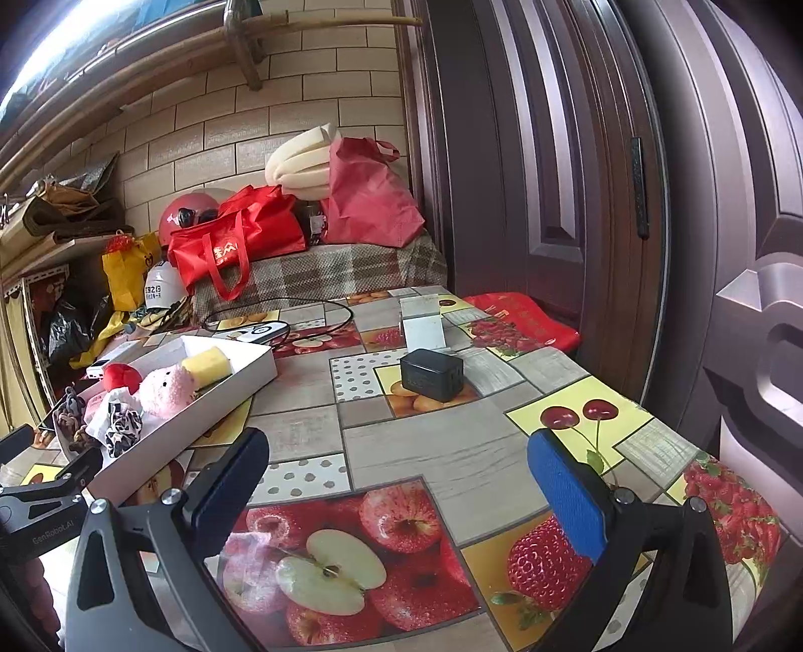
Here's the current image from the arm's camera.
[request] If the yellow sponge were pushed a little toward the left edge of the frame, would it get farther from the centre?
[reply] yes
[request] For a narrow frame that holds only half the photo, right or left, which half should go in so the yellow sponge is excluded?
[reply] right
